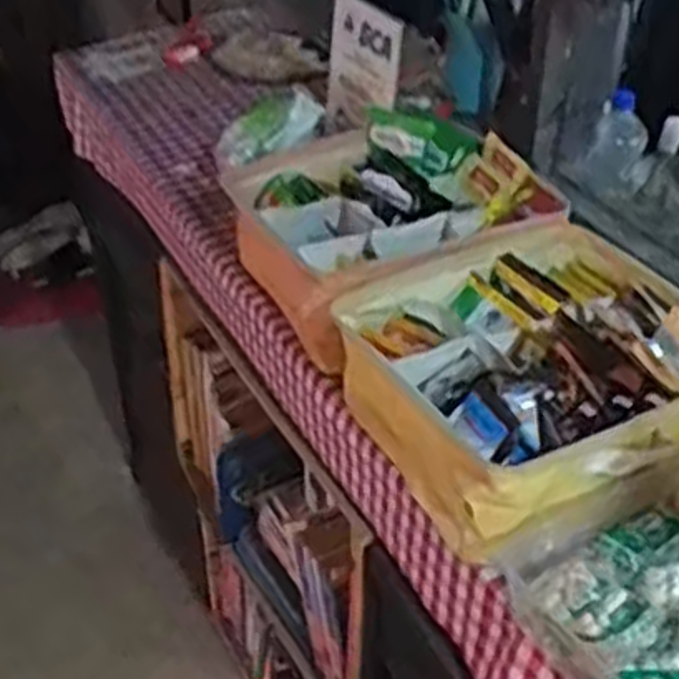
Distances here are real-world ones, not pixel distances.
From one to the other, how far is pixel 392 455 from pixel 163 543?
1160 mm

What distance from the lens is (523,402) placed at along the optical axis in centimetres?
84.6

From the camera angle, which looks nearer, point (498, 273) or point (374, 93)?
point (498, 273)

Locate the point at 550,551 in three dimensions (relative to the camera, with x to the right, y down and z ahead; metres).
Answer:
(0.170, 0.171, 0.840)

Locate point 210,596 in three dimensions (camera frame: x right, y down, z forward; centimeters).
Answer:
(-23.8, 47.3, 192.0)

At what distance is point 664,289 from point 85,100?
1.00 m

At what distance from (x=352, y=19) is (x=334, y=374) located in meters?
0.55

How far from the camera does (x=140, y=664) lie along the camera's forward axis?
199.1 centimetres

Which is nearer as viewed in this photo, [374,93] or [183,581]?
[374,93]

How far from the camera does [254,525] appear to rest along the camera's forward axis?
1.55m

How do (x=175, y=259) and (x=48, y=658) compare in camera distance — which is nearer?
(x=175, y=259)

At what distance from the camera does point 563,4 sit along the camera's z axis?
1300mm

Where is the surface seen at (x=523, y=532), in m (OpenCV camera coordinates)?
(0.146, 0.152, 0.827)

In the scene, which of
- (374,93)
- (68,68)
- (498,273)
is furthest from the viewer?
(68,68)

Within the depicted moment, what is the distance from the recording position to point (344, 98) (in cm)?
145.6

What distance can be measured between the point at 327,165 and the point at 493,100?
41.2 cm

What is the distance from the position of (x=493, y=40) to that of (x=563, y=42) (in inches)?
7.28

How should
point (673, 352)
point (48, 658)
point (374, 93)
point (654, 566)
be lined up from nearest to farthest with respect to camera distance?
point (654, 566) → point (673, 352) → point (374, 93) → point (48, 658)

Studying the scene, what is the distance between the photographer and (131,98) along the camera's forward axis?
1.58 meters

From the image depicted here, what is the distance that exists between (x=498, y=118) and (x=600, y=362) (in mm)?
684

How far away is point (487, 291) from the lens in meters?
1.05

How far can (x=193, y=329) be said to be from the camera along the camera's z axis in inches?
60.18

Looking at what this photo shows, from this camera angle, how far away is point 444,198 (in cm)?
115.2
